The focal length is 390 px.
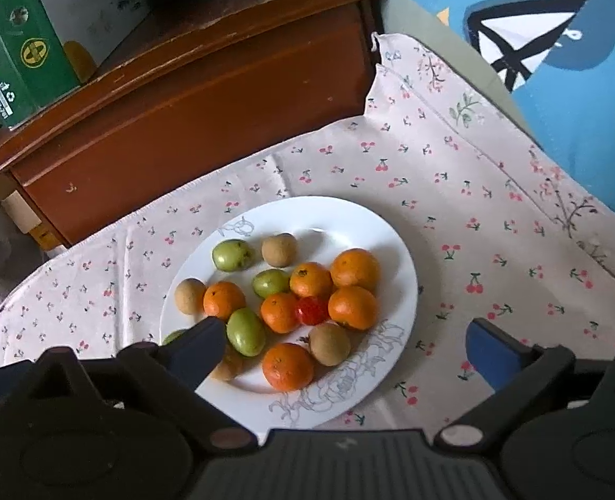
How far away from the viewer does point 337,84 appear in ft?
1.32

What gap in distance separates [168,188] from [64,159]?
13.1cm

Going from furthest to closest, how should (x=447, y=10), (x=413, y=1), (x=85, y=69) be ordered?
(x=85, y=69) → (x=413, y=1) → (x=447, y=10)

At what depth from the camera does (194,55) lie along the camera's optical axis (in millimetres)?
325

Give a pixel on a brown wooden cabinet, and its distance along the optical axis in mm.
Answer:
[182,112], 378 mm

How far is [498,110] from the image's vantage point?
23.8 cm

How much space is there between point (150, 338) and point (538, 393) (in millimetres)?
321

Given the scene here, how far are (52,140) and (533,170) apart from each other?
447 millimetres

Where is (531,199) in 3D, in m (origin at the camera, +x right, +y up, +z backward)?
(0.153, 0.034, -0.238)

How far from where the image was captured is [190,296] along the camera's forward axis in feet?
0.98

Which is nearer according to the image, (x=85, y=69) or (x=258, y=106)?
(x=85, y=69)

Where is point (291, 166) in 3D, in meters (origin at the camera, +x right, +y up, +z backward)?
(-0.017, 0.086, -0.406)

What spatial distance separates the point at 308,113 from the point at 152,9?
35.2 centimetres

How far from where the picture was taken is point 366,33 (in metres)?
0.37

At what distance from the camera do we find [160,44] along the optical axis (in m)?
0.31

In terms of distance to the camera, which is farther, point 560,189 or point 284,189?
point 284,189

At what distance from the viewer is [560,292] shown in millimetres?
230

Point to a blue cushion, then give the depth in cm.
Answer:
(589,48), 13.3 cm

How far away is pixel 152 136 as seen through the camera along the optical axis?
387 millimetres

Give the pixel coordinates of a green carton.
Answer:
(7,17)

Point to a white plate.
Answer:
(393,255)
